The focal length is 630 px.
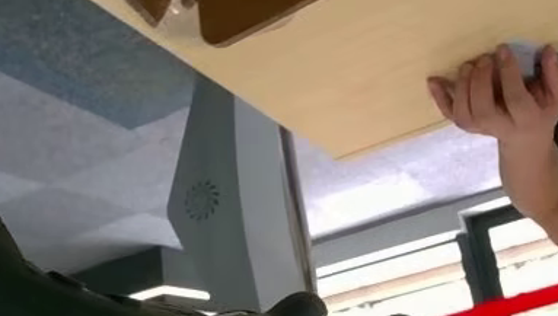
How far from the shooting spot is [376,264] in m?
3.820

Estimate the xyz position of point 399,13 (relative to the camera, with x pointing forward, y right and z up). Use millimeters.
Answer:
(475, 93, 110)

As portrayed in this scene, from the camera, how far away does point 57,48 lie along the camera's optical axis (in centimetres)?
175.0

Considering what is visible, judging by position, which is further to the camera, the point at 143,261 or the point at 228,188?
the point at 143,261

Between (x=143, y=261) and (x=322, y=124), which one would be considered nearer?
(x=322, y=124)

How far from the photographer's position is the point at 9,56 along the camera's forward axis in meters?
1.759

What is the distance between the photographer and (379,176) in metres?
2.891

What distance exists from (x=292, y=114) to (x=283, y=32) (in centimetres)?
13.0

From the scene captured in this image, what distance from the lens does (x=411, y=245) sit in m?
3.500

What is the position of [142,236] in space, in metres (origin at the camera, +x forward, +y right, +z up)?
(3.163, -0.640, -0.384)

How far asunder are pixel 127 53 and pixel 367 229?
2.145 m

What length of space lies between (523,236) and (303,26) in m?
3.427

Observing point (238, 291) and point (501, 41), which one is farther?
point (238, 291)

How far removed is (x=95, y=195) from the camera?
265.4cm

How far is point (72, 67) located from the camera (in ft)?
5.996

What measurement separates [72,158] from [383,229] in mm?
1840

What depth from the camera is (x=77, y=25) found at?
166.3cm
